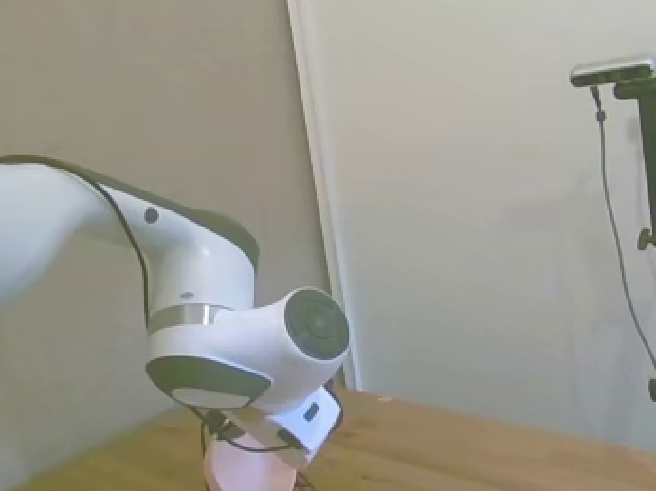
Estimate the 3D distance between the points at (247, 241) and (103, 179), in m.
0.150
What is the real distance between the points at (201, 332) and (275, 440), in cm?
23.1
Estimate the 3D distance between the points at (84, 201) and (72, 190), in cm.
1.2
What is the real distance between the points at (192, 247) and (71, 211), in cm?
13.6
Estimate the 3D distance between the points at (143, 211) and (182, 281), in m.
0.071
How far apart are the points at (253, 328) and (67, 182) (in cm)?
18.9
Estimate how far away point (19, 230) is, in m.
0.500
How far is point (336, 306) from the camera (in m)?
0.681
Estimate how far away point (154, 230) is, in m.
0.650
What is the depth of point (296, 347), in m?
0.639
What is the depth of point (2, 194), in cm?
49.7
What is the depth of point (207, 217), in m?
0.690
